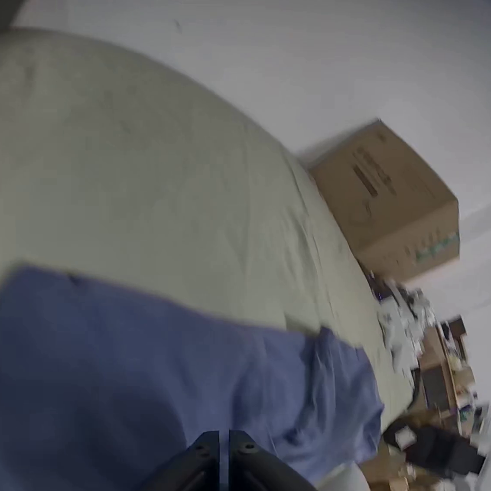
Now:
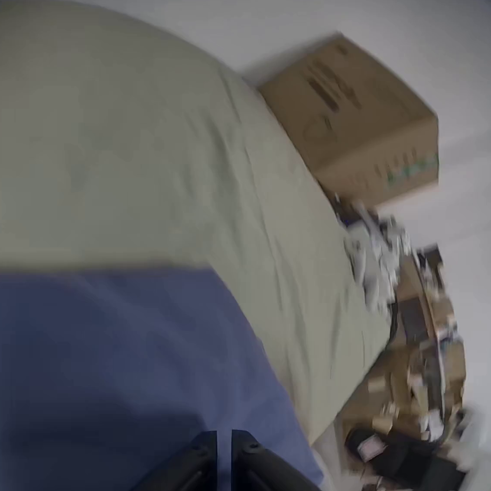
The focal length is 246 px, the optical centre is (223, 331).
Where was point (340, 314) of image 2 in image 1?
[373, 369]
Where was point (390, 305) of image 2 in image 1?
[413, 370]
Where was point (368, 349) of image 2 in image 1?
[392, 402]
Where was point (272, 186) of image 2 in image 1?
[332, 270]
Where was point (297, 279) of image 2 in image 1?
[348, 339]
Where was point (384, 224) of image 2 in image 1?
[411, 297]
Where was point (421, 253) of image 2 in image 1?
[445, 324]
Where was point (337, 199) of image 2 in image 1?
[372, 276]
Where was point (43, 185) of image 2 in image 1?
[237, 258]
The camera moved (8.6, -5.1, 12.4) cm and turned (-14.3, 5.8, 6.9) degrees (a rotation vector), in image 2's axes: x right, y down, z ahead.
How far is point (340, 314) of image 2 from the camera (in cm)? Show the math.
In image 1: (373, 369)
Lens distortion: too large to triangulate
Estimated depth: about 40.2 cm
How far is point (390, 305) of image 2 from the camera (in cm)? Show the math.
In image 1: (413, 370)
Lens distortion: too large to triangulate
Estimated depth: about 81.7 cm
